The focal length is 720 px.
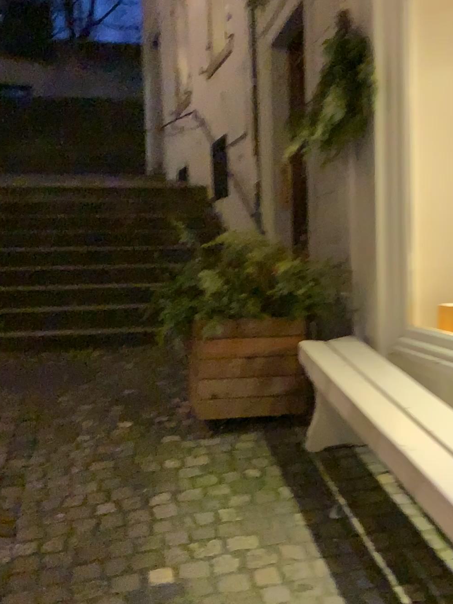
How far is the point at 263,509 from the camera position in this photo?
261cm

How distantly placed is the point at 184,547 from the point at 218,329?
3.89 ft

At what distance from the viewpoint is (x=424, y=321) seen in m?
2.97

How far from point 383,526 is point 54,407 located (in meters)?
2.08

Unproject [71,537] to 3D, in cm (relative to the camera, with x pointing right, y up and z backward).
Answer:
(-53, -81, -252)

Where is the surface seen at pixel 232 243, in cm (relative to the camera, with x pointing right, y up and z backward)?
(3, 28, -351)

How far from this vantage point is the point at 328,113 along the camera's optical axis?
3075 mm

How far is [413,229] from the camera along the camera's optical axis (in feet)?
9.77

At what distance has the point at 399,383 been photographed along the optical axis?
8.27 ft

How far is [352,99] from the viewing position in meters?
3.16

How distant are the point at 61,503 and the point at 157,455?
531 mm

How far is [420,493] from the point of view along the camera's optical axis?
191 cm

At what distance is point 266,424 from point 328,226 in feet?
3.37

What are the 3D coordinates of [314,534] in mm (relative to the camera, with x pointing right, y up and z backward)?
(294, -774, -2419)

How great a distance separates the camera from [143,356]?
4.86m

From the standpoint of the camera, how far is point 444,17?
3.05 metres
